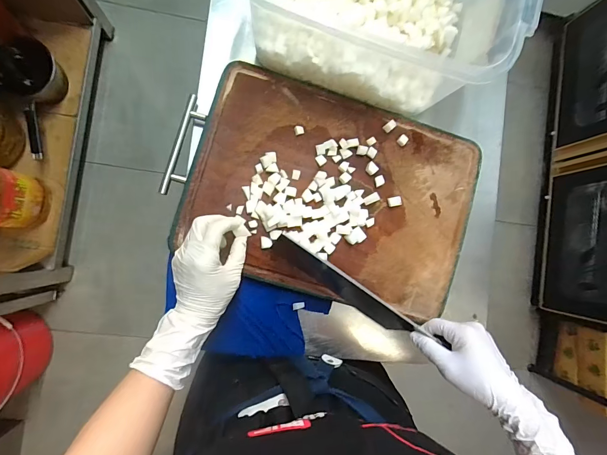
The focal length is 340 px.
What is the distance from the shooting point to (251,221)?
0.473 m

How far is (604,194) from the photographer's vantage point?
115.9 centimetres

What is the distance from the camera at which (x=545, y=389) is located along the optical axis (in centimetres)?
132.9

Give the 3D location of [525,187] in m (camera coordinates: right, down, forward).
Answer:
(0.927, -0.166, 1.413)

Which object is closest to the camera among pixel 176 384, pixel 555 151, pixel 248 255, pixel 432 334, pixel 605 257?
pixel 176 384

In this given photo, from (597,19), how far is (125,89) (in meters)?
1.731

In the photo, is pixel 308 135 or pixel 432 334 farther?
pixel 308 135

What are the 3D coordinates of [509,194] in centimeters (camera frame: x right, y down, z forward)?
(90.0, -14.3, 148.2)

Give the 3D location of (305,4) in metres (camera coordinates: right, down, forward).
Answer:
(0.003, -0.303, 0.461)

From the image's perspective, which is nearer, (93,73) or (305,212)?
(305,212)

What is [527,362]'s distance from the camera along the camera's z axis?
136.9 centimetres

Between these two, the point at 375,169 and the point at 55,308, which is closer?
the point at 375,169

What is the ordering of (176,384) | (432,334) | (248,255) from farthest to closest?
(248,255), (432,334), (176,384)

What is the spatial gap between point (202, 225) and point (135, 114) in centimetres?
116.3

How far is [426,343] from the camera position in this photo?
1.308 feet

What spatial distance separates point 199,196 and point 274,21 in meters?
0.252

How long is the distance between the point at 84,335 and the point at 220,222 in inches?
45.98

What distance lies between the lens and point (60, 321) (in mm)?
1177

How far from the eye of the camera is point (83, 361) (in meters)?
1.238

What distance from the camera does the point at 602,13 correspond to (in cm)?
120.9

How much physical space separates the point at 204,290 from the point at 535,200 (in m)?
1.459

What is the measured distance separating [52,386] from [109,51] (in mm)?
1200

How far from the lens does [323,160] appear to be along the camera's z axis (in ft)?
1.619
